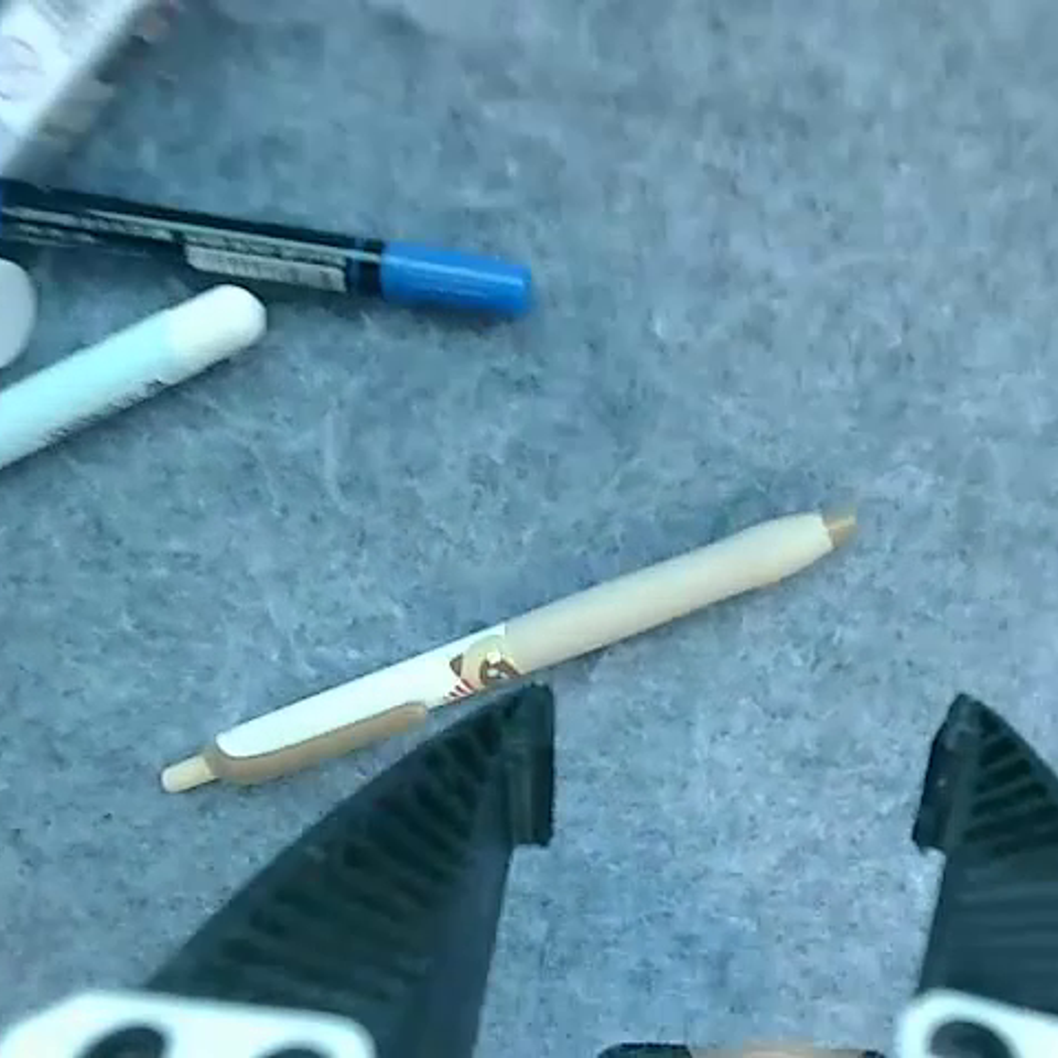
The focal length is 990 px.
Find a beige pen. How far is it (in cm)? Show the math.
Location: (538, 640)
Edge pixels: (163, 788), (853, 520)
Size in the image = sqrt((853 - 163)^2 + (788 - 520)^2) = 740 px
Actual size: about 14.6 cm
Distance = focal length * actual size / size in the image = 990 * 14.6 / 740 = 19.5 cm
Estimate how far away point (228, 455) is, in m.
0.19
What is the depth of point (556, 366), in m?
0.18
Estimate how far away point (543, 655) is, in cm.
18.6
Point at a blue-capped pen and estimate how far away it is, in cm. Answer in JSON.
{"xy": [230, 252], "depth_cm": 17.5}
